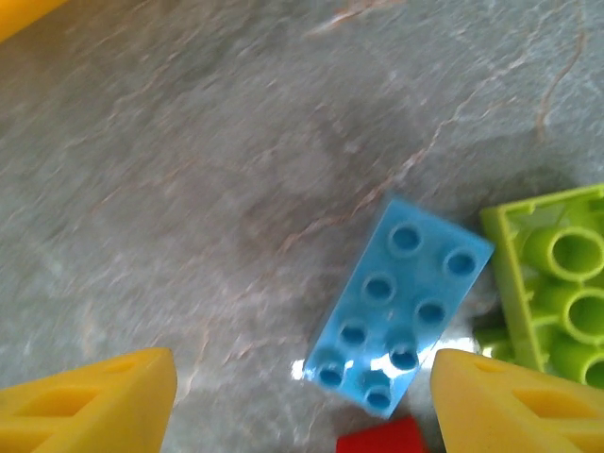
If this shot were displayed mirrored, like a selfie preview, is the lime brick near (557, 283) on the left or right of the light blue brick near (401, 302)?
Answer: left
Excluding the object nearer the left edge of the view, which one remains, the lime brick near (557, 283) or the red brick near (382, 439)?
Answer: the lime brick
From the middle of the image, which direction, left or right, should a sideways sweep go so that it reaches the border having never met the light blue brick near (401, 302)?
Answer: left
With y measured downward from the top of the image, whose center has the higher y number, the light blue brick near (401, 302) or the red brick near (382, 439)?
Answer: the red brick
